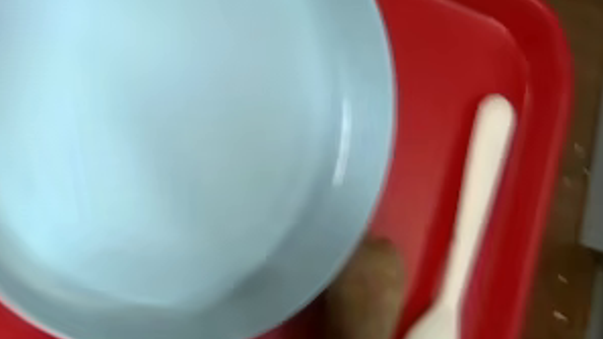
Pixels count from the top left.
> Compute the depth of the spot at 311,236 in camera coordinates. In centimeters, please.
It's 27.5 centimeters away.
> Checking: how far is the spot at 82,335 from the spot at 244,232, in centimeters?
Around 7.8 centimeters.
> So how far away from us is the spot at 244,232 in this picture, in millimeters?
About 271 millimeters from the camera.
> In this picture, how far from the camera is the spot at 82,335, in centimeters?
It's roughly 22.8 centimeters from the lens.
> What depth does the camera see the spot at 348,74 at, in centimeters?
27.8 centimeters, roughly.
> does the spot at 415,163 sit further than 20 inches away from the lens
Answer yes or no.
no
